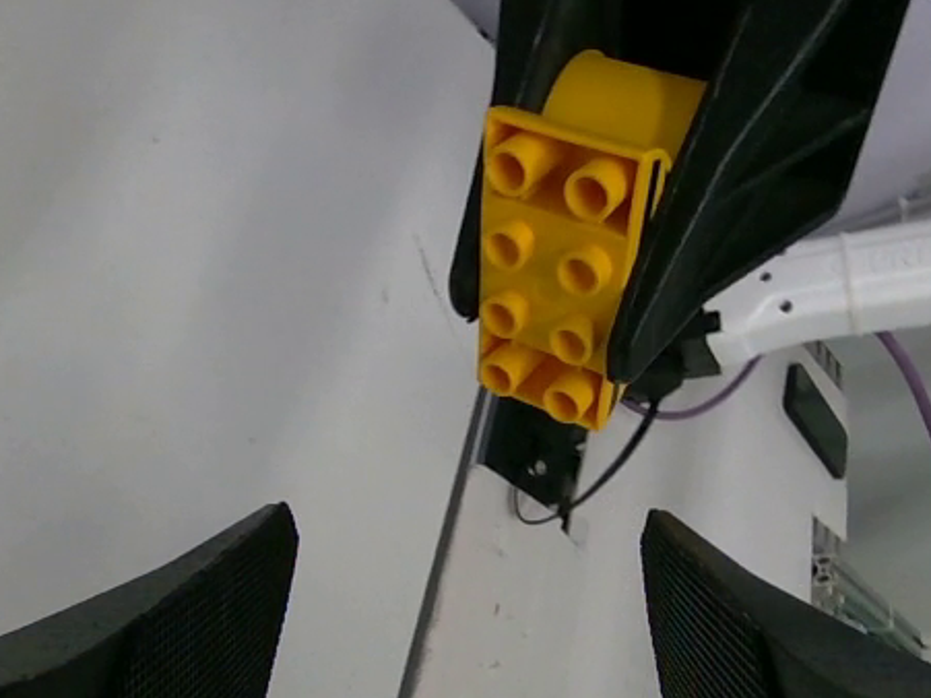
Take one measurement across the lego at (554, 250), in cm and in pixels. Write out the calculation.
True span ≈ 7.0 cm
Edges: (515, 396), (607, 57)
Apparent span = √((607 − 515)² + (396 − 57)²) = 351 px
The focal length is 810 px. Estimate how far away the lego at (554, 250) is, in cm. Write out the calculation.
Distance from the camera = focal length × true span / apparent span = 810 × 7.0 / 351 = 16.2 cm
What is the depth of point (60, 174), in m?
0.373
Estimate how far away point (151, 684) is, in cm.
9.1
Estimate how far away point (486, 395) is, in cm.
55.6
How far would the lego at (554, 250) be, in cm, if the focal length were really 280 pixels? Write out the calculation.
Distance from the camera = focal length × true span / apparent span = 280 × 7.0 / 351 = 5.6 cm
